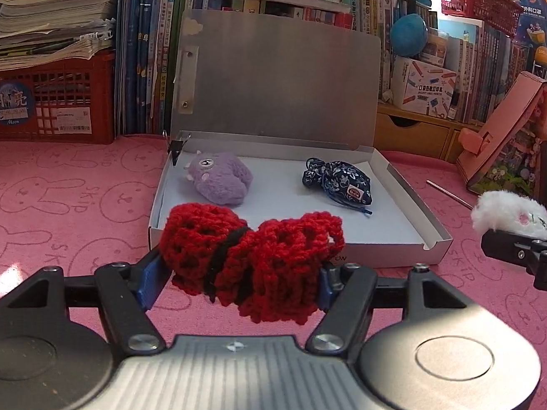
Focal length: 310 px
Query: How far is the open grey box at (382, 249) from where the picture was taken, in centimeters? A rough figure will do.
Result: Depth: 25 centimeters.
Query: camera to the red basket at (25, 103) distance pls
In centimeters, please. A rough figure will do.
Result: Roughly 40 centimeters.
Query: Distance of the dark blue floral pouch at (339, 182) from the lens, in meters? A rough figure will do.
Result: Close to 0.36 meters.
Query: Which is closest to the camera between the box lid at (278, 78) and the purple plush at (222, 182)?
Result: The closer one is the purple plush.
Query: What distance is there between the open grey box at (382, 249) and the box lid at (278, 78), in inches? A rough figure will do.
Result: Close to 11 inches.
